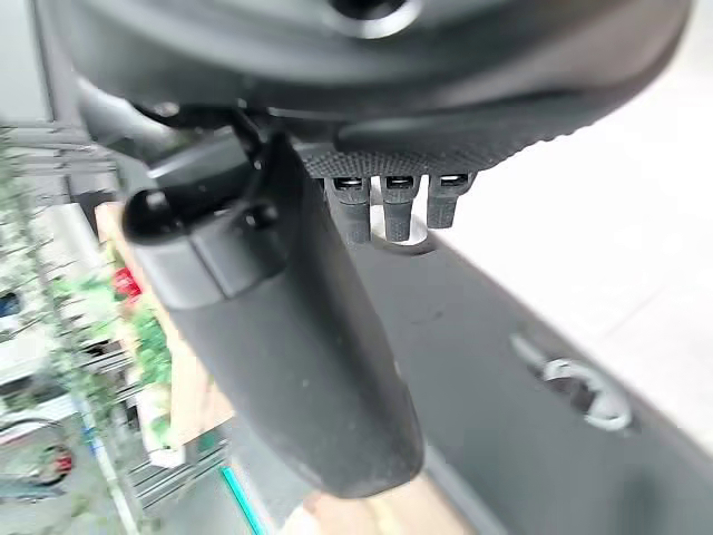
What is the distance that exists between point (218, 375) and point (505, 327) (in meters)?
0.630

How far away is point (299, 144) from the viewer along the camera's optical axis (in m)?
0.064

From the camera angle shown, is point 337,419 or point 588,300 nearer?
point 337,419

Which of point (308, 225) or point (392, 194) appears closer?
point (308, 225)

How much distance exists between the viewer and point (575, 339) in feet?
1.942

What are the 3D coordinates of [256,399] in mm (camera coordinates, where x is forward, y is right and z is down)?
(69, -20, 25)

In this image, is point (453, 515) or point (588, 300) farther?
point (588, 300)

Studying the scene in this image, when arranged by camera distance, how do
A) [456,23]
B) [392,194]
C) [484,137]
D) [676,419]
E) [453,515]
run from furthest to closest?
[676,419]
[453,515]
[392,194]
[484,137]
[456,23]

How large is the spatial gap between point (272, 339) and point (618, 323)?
0.659 meters

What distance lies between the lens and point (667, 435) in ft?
1.724

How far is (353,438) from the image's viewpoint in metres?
0.081

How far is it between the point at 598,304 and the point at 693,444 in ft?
0.813

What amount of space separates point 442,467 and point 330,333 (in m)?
0.381

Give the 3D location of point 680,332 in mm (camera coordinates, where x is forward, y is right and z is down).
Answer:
(498, 484, 82)

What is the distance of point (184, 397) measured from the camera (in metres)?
0.580

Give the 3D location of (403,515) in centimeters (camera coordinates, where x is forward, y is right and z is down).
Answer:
(36.0, 5.2, 25.4)

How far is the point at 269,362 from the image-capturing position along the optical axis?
6.3 centimetres

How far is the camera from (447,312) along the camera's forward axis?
593 millimetres

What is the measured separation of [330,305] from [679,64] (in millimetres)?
620

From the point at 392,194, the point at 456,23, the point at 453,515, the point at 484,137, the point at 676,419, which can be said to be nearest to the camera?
the point at 456,23

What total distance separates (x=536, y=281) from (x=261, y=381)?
65.0 cm

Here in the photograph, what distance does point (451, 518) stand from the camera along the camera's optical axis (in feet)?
1.115

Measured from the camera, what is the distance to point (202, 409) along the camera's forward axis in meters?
0.641
